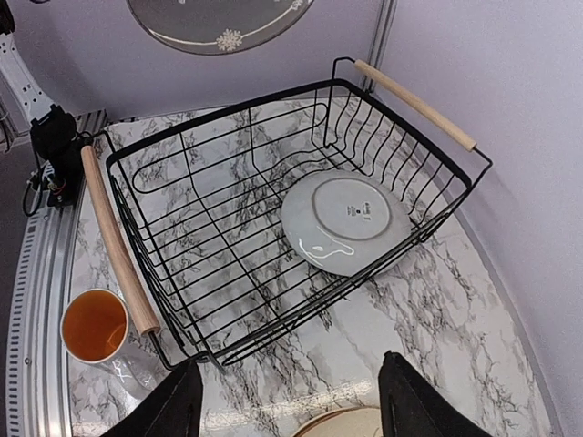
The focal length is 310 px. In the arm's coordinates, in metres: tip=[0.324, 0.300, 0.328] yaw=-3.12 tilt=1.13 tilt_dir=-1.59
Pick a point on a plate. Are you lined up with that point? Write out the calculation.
Plate: at (342, 220)
Going straight down, the gripper lands at: (264, 412)
Offset right in the image ≈ 0.108 m
Offset up in the image ≈ 0.263 m
Image right, in the arm's axes = (cos(yaw), sin(yaw)) = (cos(-3.12), sin(-3.12)) = (-1.000, -0.022)
Image up, in the arm's axes = (-sin(yaw), cos(yaw)) = (0.022, -1.000)
Move = offset right × image right + offset up × image up = 0.108 × (-1.000, -0.022) + 0.263 × (0.022, -1.000) = (-0.102, -0.265) m
New position = tip + move = (0.324, 0.300) + (-0.102, -0.265) = (0.222, 0.035) m
Length of the move = √((-0.102)² + (-0.265)²) = 0.284 m
Lined up (within 0.02 m)? 0.284 ≥ 0.02, so no
